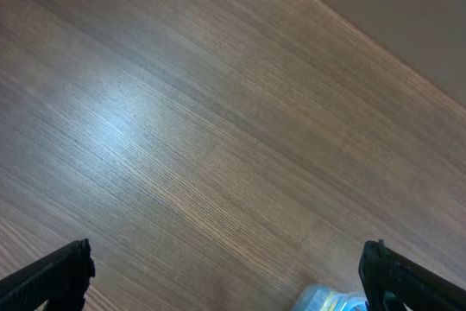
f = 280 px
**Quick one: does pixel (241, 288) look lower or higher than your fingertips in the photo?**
lower

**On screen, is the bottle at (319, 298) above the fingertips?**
no

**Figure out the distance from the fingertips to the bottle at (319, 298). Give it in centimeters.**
30.1cm

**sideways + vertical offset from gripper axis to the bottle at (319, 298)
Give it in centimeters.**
11.1cm to the right; 23.1cm down

